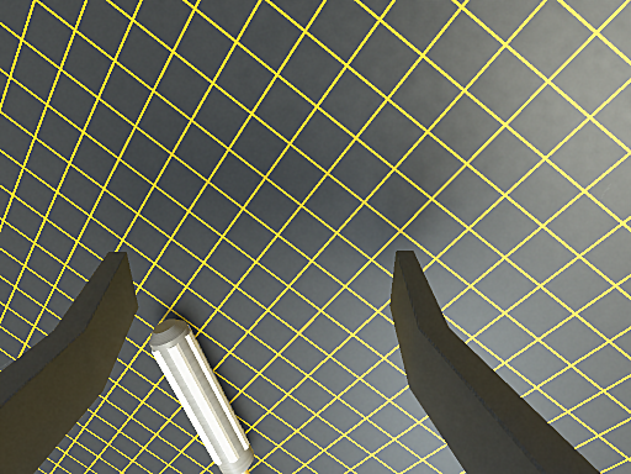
How far apart, point to point, are the screwdriver at x=201, y=395 and pixel x=207, y=438? [cm] Use a full sentence.
Answer: Taking depth into account, the screwdriver at x=201, y=395 and pixel x=207, y=438 are 2.1 cm apart.
What distance is pixel x=391, y=389 from the camera at? [cm] Use a full sentence.
Answer: By my estimate, pixel x=391, y=389 is 17.8 cm from the camera.
Which is closer: pixel x=203, y=210, pixel x=282, y=441? Use a full sentence.
Answer: Of pixel x=203, y=210 and pixel x=282, y=441, the one in front from the camera's view is pixel x=203, y=210.
How far is the screwdriver at x=201, y=395 from me, looking through this camera? [cm] Use a full sentence.
Answer: The screwdriver at x=201, y=395 appears at a camera distance of 18.4 cm.
Seen from the camera, which is farther off, pixel x=268, y=410 or pixel x=229, y=264? Use a full sentence.
Answer: In terms of distance to the camera, between pixel x=268, y=410 and pixel x=229, y=264 the larger belongs to pixel x=268, y=410.
Pixel x=207, y=438 is how far from the camera? [cm] Use a full sentence.
Answer: The estimated depth of pixel x=207, y=438 from the camera is 19.2 cm.
